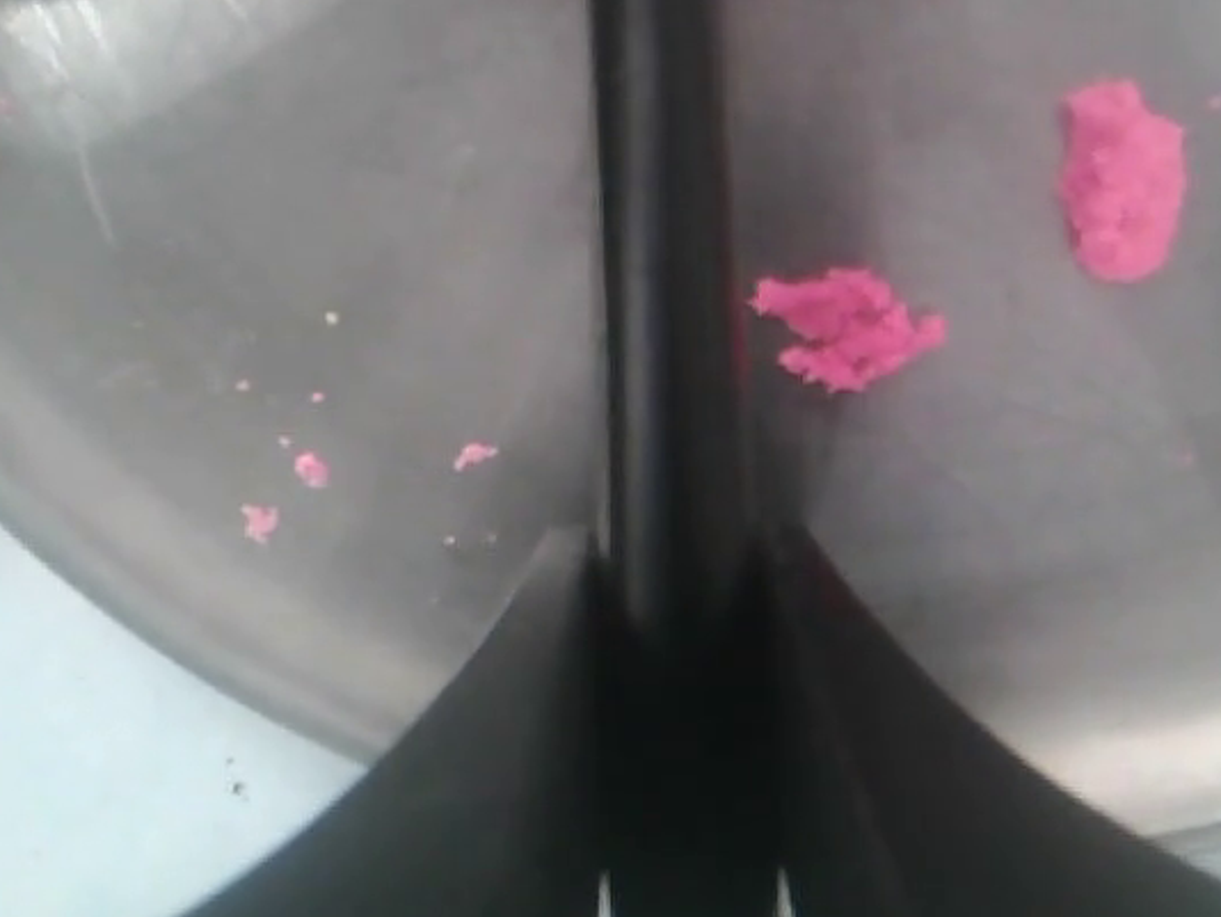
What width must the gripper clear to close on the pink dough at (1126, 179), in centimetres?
1.3 cm
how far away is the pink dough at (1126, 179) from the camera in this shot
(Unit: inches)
4.7 in
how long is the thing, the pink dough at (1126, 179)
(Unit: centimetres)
2.1 cm
